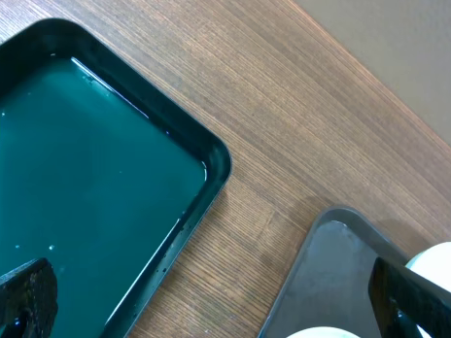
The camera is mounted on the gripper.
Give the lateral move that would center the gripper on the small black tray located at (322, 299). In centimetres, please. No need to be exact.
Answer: right by 10cm
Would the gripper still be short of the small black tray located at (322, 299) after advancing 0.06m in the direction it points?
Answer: yes
